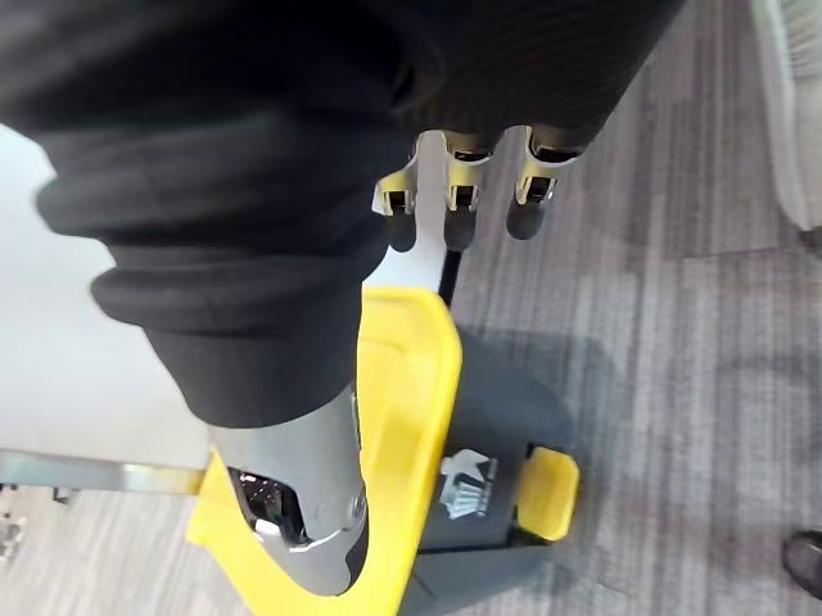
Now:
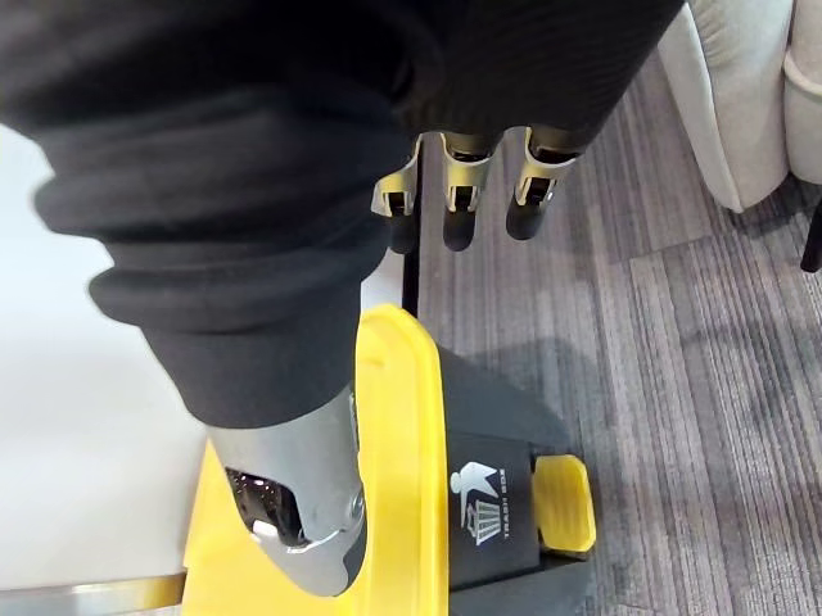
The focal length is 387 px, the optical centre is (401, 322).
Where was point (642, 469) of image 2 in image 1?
[648, 468]
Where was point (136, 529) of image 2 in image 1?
[180, 431]
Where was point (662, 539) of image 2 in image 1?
[651, 535]
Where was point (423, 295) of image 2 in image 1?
[465, 261]
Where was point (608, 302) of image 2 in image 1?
[651, 299]
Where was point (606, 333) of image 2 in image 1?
[642, 330]
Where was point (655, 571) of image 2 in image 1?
[637, 562]
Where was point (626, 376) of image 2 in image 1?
[652, 376]
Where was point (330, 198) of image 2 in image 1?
on the gripper
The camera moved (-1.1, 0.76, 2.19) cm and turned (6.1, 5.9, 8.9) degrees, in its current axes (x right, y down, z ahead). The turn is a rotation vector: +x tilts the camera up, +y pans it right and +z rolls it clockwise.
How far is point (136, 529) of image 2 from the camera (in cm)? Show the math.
In image 1: (180, 431)
Lens distortion: small
With the camera's turn undone = (180, 431) rotated by (-6.1, -5.9, -8.9) degrees = (138, 527)
Disparity in x = 138 - 136 = 2 px, too small to triangulate
Depth by eye ≈ 41.4 cm
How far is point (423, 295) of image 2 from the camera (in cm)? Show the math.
In image 1: (465, 261)
Lens distortion: small
With the camera's turn undone = (465, 261) rotated by (-6.1, -5.9, -8.9) degrees = (417, 297)
Disparity in x = 417 - 423 = -6 px, too small to triangulate
Depth by eye ≈ 88.0 cm
